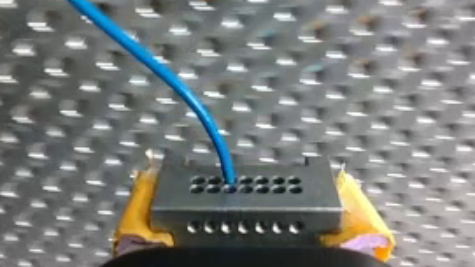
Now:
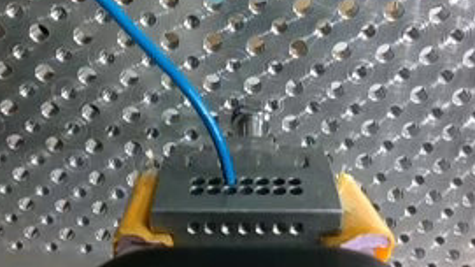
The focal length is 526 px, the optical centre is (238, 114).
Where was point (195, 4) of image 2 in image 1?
hidden
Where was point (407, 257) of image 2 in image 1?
out of view
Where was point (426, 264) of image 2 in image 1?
out of view
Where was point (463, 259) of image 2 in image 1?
out of view
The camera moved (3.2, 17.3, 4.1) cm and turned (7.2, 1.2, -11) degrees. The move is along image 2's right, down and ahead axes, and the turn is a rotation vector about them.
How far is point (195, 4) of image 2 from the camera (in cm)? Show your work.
Match in image 1: hidden, so can't triangulate
Estimated depth ~ 23.7 cm
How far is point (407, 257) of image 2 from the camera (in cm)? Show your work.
Match in image 1: out of view, so can't triangulate
Estimated depth ~ 30.6 cm
